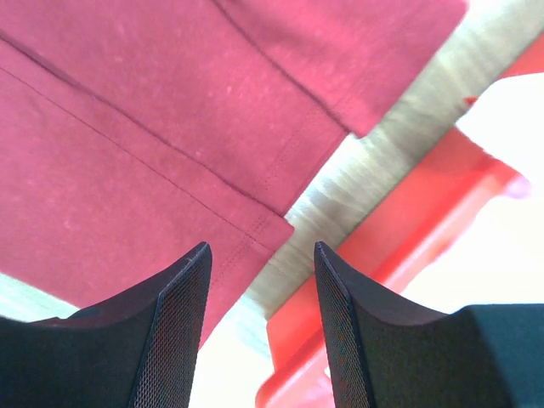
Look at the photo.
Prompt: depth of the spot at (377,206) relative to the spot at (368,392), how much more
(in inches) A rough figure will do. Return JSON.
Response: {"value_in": 6}

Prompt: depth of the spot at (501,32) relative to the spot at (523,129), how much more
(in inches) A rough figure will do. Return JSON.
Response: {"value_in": 3}

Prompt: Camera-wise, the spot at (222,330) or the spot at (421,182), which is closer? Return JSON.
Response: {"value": "spot at (421,182)"}

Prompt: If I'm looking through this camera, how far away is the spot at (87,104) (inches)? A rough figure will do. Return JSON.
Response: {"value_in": 7}

